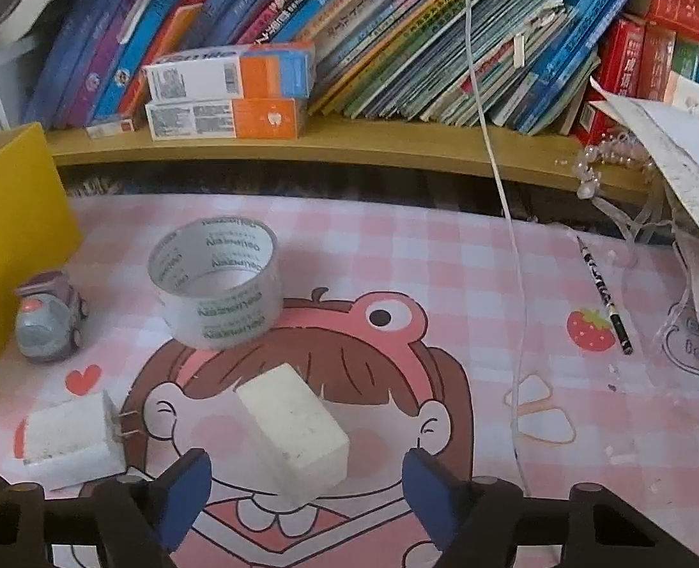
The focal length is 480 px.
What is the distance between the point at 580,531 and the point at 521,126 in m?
0.44

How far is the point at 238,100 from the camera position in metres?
0.39

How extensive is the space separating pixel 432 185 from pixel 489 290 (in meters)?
0.27

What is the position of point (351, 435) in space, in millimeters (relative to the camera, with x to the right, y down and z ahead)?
(1, 78, 238)

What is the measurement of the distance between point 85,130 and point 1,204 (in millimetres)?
239

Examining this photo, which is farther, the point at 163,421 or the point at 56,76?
the point at 56,76

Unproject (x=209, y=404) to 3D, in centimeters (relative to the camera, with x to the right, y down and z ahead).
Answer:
(-7.8, 6.6, 25.0)

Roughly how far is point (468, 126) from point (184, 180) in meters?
0.32

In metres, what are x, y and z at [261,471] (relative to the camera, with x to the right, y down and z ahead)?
(-0.043, 0.092, 0.221)

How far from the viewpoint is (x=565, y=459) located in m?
0.23

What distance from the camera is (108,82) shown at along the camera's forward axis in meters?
0.44

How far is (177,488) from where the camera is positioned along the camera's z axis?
0.310 feet

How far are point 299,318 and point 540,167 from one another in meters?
0.25

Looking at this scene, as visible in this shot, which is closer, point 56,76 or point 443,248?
point 443,248

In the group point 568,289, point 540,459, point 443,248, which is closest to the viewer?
point 540,459

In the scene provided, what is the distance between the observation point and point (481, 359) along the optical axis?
10.93 inches

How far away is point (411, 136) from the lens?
0.42 metres

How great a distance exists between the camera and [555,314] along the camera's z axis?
1.010ft

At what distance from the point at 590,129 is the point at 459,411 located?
332 millimetres

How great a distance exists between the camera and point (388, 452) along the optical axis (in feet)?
0.76

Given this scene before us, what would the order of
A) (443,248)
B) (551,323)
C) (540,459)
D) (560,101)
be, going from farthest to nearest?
(560,101) → (443,248) → (551,323) → (540,459)

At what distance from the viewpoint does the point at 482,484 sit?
91 millimetres

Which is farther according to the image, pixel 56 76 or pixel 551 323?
pixel 56 76
